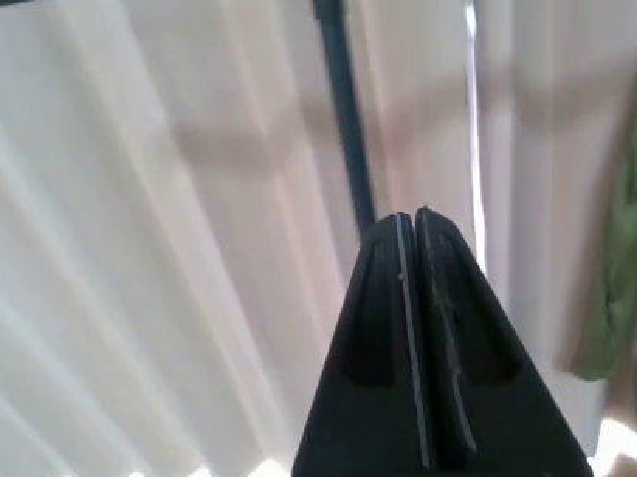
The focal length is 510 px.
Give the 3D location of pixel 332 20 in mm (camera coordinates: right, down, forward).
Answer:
(9, -144, 342)

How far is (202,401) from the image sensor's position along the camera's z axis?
110.1cm

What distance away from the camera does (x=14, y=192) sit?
0.793 m

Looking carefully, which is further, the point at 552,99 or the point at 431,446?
the point at 552,99

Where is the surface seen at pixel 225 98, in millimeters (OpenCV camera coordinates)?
(-121, -184, 689)

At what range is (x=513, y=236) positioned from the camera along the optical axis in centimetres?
72.7

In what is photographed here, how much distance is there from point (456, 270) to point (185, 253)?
80.1 cm

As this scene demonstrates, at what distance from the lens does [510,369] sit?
0.084 meters

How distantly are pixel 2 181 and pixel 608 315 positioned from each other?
2.941 feet

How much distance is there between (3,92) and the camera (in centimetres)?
69.4

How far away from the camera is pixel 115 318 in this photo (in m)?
0.919

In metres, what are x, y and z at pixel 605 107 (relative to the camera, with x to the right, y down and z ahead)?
(0.364, -0.168, 0.619)

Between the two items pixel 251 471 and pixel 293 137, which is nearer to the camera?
pixel 293 137

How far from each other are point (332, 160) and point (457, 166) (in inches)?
6.72

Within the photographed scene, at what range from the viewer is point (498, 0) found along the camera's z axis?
540mm

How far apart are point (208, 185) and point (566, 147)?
49.8 centimetres

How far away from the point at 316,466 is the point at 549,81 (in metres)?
0.669

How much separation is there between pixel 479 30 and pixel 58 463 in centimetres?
138.6

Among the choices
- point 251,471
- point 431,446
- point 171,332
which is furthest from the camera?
point 251,471

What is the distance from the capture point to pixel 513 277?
780 millimetres

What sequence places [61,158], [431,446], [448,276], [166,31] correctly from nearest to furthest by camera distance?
[431,446] → [448,276] → [166,31] → [61,158]

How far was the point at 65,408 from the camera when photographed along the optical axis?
115.5cm

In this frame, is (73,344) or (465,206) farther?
(73,344)
